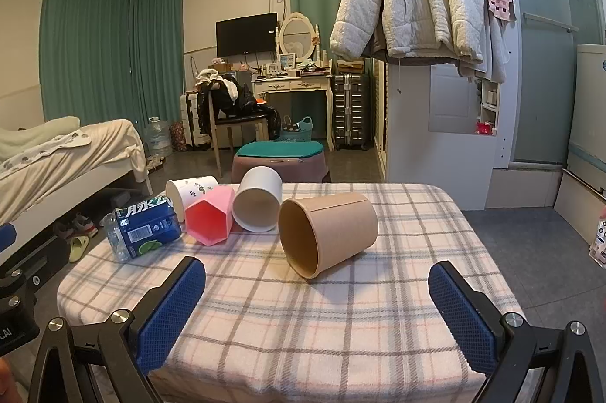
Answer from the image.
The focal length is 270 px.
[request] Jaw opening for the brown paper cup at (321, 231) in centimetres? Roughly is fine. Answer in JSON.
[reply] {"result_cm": 7}
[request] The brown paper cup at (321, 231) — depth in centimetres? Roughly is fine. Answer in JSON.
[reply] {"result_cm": 26}
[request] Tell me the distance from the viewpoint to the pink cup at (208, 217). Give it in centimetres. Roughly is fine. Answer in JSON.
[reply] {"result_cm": 33}
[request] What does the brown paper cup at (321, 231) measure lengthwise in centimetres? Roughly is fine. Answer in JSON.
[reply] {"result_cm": 12}
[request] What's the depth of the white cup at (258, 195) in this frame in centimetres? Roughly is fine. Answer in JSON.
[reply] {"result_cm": 36}
